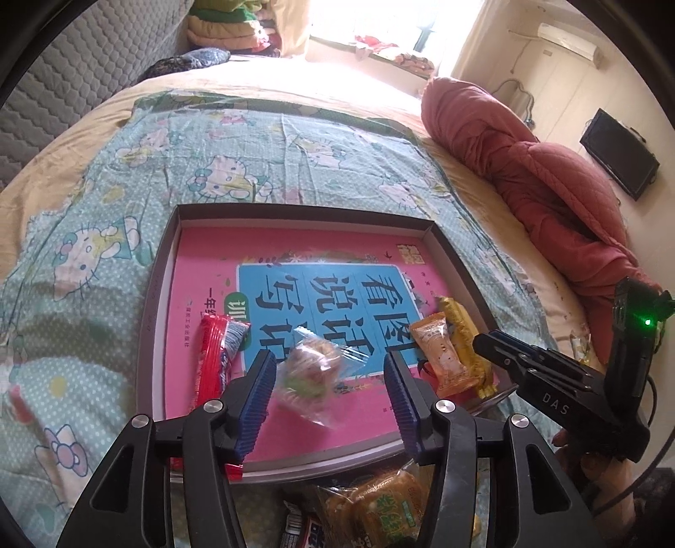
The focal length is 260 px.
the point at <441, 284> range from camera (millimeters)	280
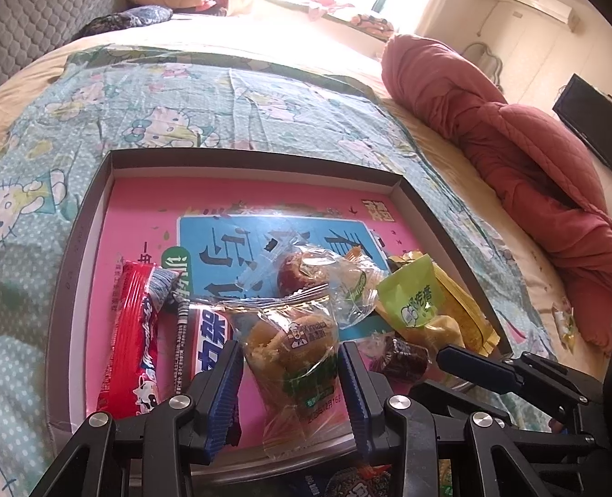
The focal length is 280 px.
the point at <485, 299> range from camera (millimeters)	209
